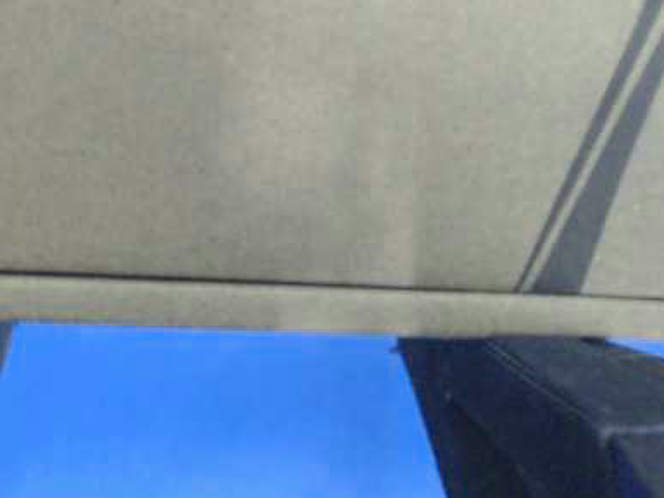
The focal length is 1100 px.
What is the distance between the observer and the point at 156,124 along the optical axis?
11.7 cm

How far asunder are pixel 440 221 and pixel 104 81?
40 millimetres

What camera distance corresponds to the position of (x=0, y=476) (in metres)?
0.26

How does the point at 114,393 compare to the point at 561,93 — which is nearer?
the point at 561,93

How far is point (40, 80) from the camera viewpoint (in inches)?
4.51

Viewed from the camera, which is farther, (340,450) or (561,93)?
(340,450)

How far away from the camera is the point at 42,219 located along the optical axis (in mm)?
118

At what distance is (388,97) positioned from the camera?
119 mm

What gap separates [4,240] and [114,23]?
0.088 feet

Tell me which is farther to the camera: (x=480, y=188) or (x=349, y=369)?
(x=349, y=369)

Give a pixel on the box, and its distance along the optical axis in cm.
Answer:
(214, 56), 11.6 cm

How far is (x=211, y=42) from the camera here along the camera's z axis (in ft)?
0.38

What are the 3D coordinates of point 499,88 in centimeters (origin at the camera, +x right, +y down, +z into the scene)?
(1.8, -1.7, 12.0)

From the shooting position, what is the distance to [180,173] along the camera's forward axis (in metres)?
0.12

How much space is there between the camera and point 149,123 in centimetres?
11.7

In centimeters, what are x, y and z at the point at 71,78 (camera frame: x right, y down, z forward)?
(-2.8, -1.8, 11.5)

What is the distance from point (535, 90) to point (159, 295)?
46 mm
